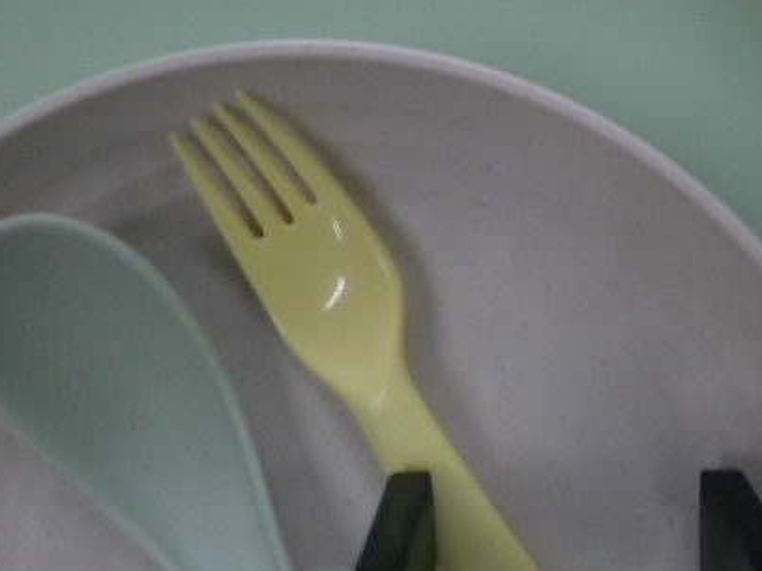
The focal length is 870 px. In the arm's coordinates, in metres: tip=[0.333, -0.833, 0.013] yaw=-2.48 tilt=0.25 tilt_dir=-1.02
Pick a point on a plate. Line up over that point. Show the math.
Plate: at (613, 345)
Spot straight below the gripper: (566, 522)
Error right in the image ≈ 0.009 m
Error up in the image ≈ 0.032 m
Image right, in the arm's axes = (cos(yaw), sin(yaw)) = (cos(-2.48), sin(-2.48)) = (-0.789, -0.614)
Image up, in the arm's axes = (-sin(yaw), cos(yaw)) = (0.614, -0.789)
Move = error right × image right + error up × image up = 0.009 × (-0.789, -0.614) + 0.032 × (0.614, -0.789) = (0.013, -0.031) m
New position = tip + move = (0.333, -0.833) + (0.013, -0.031) = (0.346, -0.864) m
Distance to move = √(0.013² + (-0.031)²) = 0.034 m
Lined up before moving (within 0.02 m)? 0.034 ≥ 0.02, so no
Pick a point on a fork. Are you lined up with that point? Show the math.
Fork: at (307, 251)
Spot straight below the gripper: (566, 522)
Error right in the image ≈ -0.045 m
Error up in the image ≈ 0.049 m
Image right, in the arm's axes = (cos(yaw), sin(yaw)) = (cos(-2.48), sin(-2.48)) = (-0.789, -0.614)
Image up, in the arm's axes = (-sin(yaw), cos(yaw)) = (0.614, -0.789)
Move = error right × image right + error up × image up = -0.045 × (-0.789, -0.614) + 0.049 × (0.614, -0.789) = (0.066, -0.011) m
New position = tip + move = (0.333, -0.833) + (0.066, -0.011) = (0.399, -0.844) m
Distance to move = √(0.066² + (-0.011)²) = 0.067 m
Lined up (within 0.02 m)? 0.067 ≥ 0.02, so no
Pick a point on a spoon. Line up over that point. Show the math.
Spoon: at (72, 336)
Spot straight below the gripper: (566, 522)
Error right in the image ≈ -0.089 m
Error up in the image ≈ 0.036 m
Image right, in the arm's axes = (cos(yaw), sin(yaw)) = (cos(-2.48), sin(-2.48)) = (-0.789, -0.614)
Image up, in the arm's axes = (-sin(yaw), cos(yaw)) = (0.614, -0.789)
Move = error right × image right + error up × image up = -0.089 × (-0.789, -0.614) + 0.036 × (0.614, -0.789) = (0.092, 0.026) m
New position = tip + move = (0.333, -0.833) + (0.092, 0.026) = (0.425, -0.807) m
Distance to move = √(0.092² + 0.026²) = 0.096 m
Lined up before moving (within 0.02 m)? 0.096 ≥ 0.02, so no
